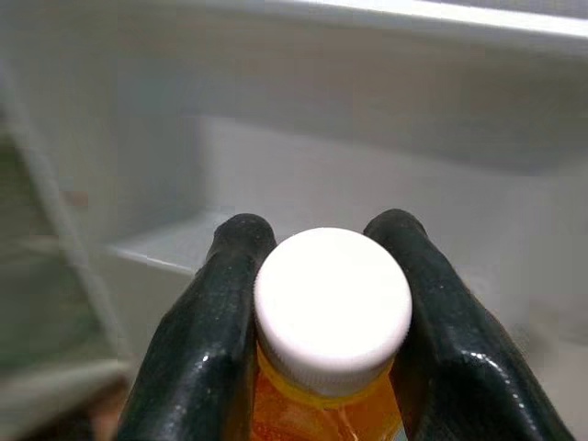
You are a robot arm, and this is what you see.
the white cap width across - 3 cm.
lens-to-white cap distance - 6 cm.
